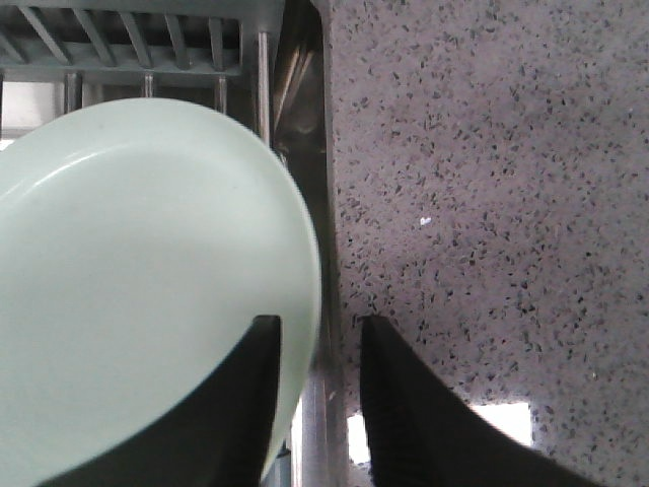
Input: From the camera, how far is the spot at pixel (514, 96)?
Output: approx. 18.8 centimetres
Input: What's the camera's distance to the spot at pixel (454, 346)?
Output: approx. 17.0 centimetres
Input: Find the distance between the spot at pixel (11, 301) and the camera.
Output: approx. 20.5 centimetres
Input: Now find how far the spot at pixel (514, 96) is from the spot at pixel (454, 346).
Output: approx. 9.4 centimetres
Input: How far does the camera sit from the spot at pixel (604, 289)?
Output: approx. 18.0 centimetres
Input: How far from the camera would you say the spot at pixel (548, 335) is?
Output: approx. 17.5 centimetres
